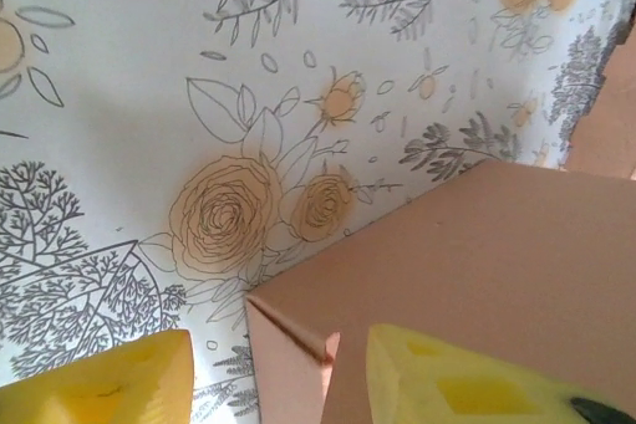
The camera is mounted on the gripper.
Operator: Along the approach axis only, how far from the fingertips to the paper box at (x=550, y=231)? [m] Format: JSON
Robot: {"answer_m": 0.064}
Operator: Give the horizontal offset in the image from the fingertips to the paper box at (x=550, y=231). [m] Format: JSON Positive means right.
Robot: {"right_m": 0.089}
